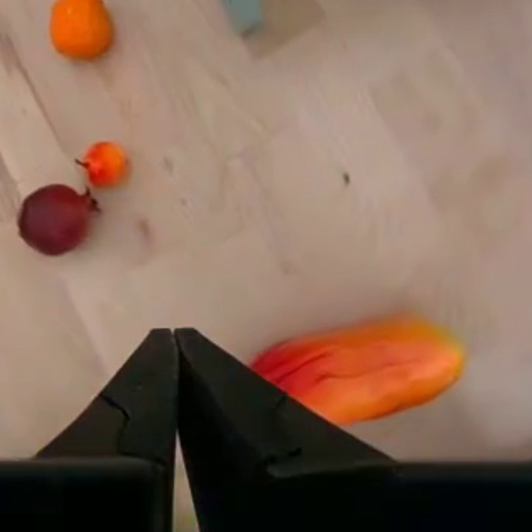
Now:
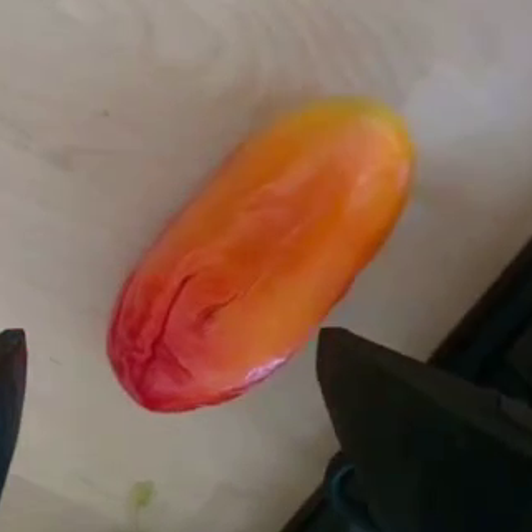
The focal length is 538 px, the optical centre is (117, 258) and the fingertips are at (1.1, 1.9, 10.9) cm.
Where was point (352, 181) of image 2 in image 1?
[425, 365]
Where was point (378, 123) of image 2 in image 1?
[453, 351]
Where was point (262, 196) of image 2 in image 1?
[382, 345]
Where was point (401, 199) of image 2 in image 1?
[440, 389]
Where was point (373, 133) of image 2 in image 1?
[448, 353]
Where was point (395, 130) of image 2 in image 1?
[459, 357]
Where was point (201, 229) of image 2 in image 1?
[344, 339]
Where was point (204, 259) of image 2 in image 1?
[339, 352]
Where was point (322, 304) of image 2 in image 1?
[377, 410]
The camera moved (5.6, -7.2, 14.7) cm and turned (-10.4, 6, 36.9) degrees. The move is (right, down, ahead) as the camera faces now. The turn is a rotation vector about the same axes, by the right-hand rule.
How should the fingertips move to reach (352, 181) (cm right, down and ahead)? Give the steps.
In image 1: (425, 365)
Lens distortion: small
Corrected for the turn = (425, 365) rotated by (10.4, -6, -36.9) degrees = (333, 90)
Shift in y = 90 - 181 = -91 px
Pixels from centre = 90 - 258 = -168 px
Depth = (focal length * move down - pixels from centre * move ahead) / shift = (538 * (-7.2) - (-168) * 14.7) / (-91) = (-3873.6 - (-2469.6)) / (-91) = -1404 / (-91) = 15.4 cm
Right of the camera = (x - centre x) * depth / focal length = (352 - 117) * 15.4 / 538 = 6.7 cm
Down from the camera = (y - centre y) * depth / focal length = (181 - 258) * 15.4 / 538 = -2.2 cm
Offset = (right, down, depth) - fingertips = (6.7, -2.2, 15.4) - (1.1, 1.9, 10.9) = (5.6, -4.1, 4.5) cm
Between the fingers? no
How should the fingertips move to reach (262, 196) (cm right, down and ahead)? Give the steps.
In image 1: (382, 345)
Lens distortion: small
Corrected for the turn = (382, 345) rotated by (10.4, -6, -36.9) degrees = (291, 98)
Shift in y = 98 - 196 = -98 px
Pixels from centre = 98 - 258 = -160 px
Depth = (focal length * move down - pixels from centre * move ahead) / shift = (538 * (-7.2) - (-160) * 14.7) / (-98) = (-3873.6 - (-2352)) / (-98) = -1521.6 / (-98) = 15.5 cm
Right of the camera = (x - centre x) * depth / focal length = (262 - 117) * 15.5 / 538 = 4.2 cm
Down from the camera = (y - centre y) * depth / focal length = (196 - 258) * 15.5 / 538 = -1.8 cm
Offset = (right, down, depth) - fingertips = (4.2, -1.8, 15.5) - (1.1, 1.9, 10.9) = (3.1, -3.7, 4.6) cm
Between the fingers? no
